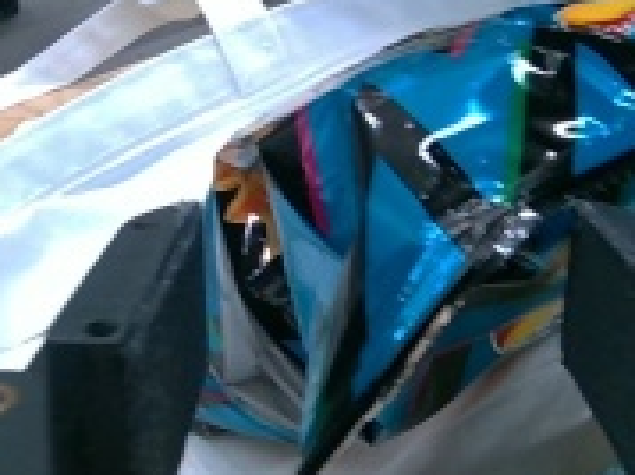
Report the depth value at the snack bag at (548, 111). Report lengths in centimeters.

10.8

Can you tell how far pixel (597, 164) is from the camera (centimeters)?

10.1

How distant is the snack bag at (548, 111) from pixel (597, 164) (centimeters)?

1.1

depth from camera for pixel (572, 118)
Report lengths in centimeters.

10.6

